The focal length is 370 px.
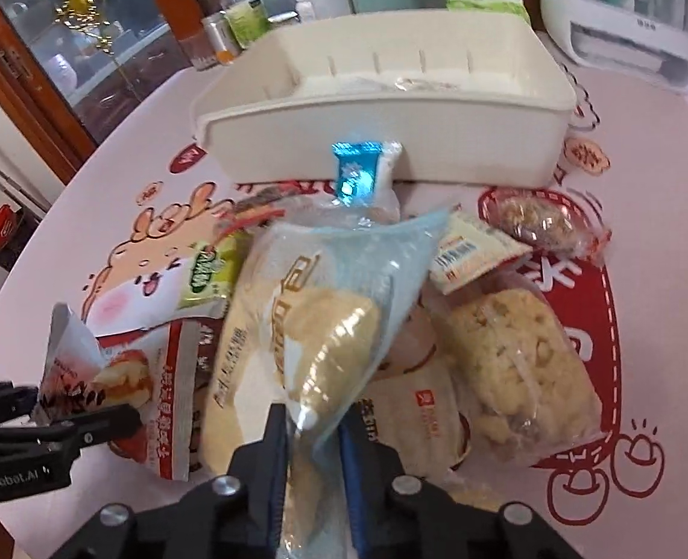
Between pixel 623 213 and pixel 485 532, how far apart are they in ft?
0.94

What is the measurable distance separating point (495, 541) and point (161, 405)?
7.05 inches

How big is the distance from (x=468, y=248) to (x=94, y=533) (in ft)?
0.69

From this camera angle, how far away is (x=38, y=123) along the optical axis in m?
0.85

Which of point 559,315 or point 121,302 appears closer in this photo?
point 559,315

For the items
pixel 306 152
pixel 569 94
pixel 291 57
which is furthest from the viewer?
pixel 291 57

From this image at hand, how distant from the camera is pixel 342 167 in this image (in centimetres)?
26.3

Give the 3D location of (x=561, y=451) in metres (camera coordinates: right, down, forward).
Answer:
(0.110, 0.081, 0.145)

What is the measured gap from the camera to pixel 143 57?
135.0 centimetres

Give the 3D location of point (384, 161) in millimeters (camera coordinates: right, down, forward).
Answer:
(30, -85, 254)

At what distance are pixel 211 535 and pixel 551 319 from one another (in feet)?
0.60

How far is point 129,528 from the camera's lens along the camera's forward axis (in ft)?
0.17

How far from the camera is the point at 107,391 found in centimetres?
15.9

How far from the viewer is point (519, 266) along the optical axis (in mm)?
227

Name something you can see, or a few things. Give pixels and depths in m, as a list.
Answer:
- crumbly cake bag (518, 360): 0.163 m
- blue candy (361, 174): 0.255 m
- nut packet (542, 217): 0.211 m
- cream bin (390, 102): 0.227 m

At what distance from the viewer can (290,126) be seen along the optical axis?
26.2 cm

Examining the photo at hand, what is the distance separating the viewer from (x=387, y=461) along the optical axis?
0.09 m

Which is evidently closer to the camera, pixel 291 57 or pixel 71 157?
pixel 291 57
